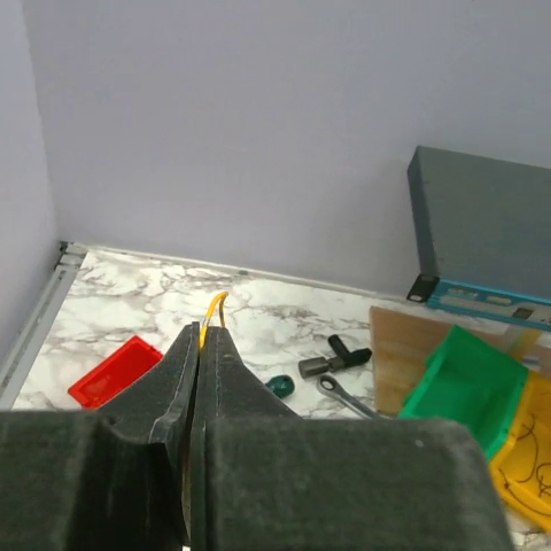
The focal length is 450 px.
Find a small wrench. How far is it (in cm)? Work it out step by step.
Location: (327, 385)
Edges: (318, 380), (375, 412)
Apparent size = √((375 − 318)² + (412 − 380)²) = 65 px
Real size ≈ 9.6 cm
Depth = focal length × real size ÷ apparent size = 450 × 9.6 ÷ 65 = 66.5 cm
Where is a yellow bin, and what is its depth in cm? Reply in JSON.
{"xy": [541, 470], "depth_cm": 63.1}
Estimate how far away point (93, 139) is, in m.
0.719
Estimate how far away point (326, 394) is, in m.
0.688
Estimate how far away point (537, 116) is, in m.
0.622
